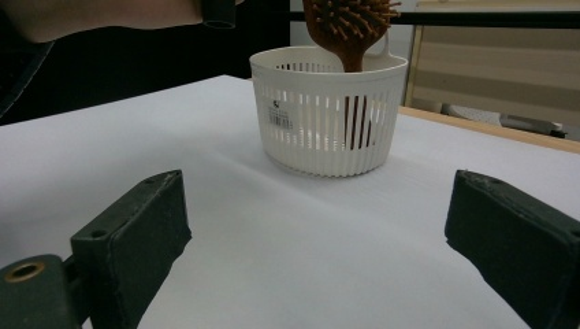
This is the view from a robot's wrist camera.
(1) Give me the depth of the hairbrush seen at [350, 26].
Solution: around 25.6 cm
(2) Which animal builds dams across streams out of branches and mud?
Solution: The beaver
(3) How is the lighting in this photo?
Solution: Rather dim and greyish
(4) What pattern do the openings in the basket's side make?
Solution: Narrow vertical slots
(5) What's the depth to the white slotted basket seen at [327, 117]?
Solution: around 25.6 cm
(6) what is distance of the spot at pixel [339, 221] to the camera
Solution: around 23.6 cm
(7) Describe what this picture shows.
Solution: Two dark gripper fingers face a white plastic basket on a white surface, with a brown hairbrush sticking out of the basket.
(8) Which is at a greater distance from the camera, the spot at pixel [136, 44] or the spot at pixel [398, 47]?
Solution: the spot at pixel [398, 47]
